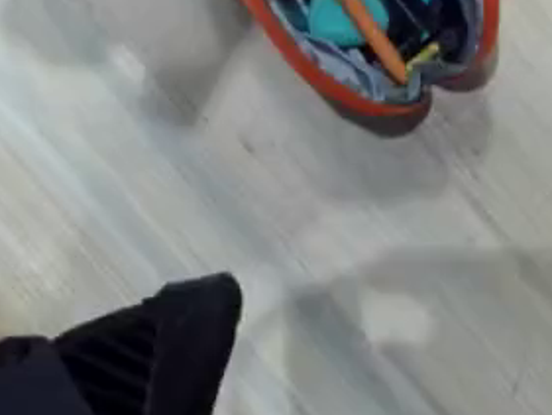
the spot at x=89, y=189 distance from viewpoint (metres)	0.428
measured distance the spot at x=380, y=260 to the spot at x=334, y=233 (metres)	0.030
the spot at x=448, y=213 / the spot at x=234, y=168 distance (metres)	0.123
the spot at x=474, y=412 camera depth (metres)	0.390
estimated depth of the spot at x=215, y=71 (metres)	0.416
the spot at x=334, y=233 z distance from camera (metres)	0.404
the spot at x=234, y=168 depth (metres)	0.414
